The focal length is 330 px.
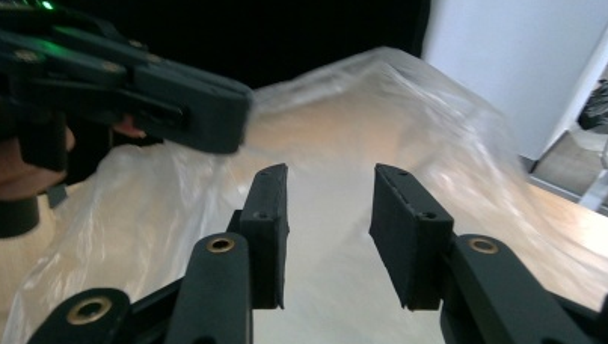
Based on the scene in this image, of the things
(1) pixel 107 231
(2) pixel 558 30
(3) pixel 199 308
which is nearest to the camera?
(3) pixel 199 308

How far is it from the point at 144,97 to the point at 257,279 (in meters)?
0.08

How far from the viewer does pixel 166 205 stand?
40.1 cm

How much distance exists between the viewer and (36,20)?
0.13m

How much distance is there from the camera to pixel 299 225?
0.38m

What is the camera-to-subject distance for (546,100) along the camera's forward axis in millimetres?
1496

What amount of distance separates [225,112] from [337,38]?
151.9 centimetres

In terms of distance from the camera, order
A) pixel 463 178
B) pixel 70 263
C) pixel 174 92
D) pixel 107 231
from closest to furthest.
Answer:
pixel 174 92 < pixel 70 263 < pixel 107 231 < pixel 463 178

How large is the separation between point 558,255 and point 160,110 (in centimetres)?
42.8

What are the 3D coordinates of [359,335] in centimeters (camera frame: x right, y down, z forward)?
(4.7, 13.8, 27.6)

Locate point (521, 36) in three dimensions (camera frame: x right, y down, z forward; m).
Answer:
(0.962, -0.599, 1.448)

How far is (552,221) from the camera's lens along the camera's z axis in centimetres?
40.7

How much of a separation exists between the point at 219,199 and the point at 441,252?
36.7 cm

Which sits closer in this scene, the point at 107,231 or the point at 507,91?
the point at 107,231

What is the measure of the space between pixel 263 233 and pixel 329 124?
0.55m

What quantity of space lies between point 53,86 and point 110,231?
1.008 ft

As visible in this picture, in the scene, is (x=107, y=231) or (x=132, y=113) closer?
(x=132, y=113)

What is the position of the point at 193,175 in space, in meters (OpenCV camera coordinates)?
(-0.153, 0.005, 0.455)

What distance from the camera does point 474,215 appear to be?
1.348ft

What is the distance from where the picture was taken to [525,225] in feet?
1.30

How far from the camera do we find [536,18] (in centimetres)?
138.9

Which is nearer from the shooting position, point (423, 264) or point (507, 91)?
point (423, 264)

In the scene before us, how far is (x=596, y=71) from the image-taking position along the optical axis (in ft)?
5.40
